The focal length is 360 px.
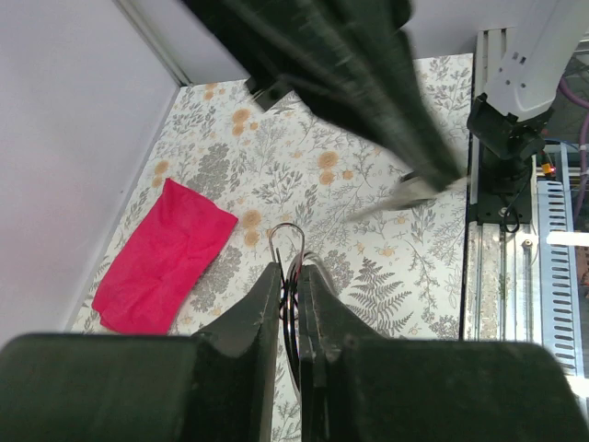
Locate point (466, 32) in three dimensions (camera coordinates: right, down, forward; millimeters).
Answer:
(334, -382, 698)

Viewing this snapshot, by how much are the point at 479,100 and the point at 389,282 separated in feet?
0.90

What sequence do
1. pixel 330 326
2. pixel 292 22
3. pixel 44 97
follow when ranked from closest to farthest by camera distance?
pixel 330 326
pixel 292 22
pixel 44 97

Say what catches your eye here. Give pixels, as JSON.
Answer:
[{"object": "thin silver keyring", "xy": [287, 233]}, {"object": "blurred silver key", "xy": [407, 195]}]

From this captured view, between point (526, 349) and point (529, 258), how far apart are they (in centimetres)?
54.2

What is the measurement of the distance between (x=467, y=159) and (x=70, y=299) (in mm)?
811

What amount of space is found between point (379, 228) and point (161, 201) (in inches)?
18.02

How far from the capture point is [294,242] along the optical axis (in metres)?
0.62

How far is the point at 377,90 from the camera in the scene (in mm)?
100

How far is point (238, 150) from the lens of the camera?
769 mm

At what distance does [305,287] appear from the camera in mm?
111

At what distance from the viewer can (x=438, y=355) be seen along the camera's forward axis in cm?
3.2

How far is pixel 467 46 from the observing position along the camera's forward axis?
72.1 centimetres

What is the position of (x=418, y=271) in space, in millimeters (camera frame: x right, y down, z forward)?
(180, 67, 529)

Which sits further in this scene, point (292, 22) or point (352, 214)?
point (352, 214)

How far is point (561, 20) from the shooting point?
333mm

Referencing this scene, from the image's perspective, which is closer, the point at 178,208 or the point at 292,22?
the point at 292,22

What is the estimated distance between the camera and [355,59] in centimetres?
9.9
